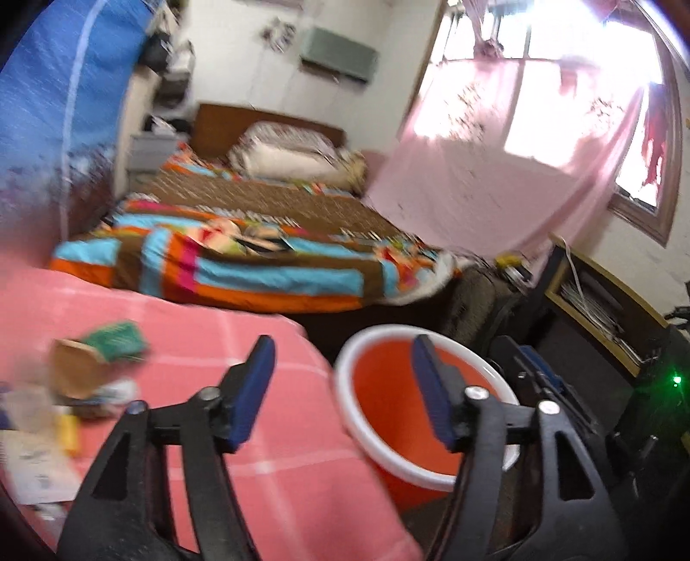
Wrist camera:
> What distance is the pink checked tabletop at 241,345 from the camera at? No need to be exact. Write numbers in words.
Twenty-five centimetres.
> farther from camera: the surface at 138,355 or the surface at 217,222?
The surface at 217,222.
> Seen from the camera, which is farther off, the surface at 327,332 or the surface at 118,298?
The surface at 327,332.
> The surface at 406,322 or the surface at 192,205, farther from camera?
The surface at 192,205.
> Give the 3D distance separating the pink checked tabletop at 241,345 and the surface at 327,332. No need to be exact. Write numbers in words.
Forty-three centimetres.
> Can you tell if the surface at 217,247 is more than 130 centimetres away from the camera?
No.
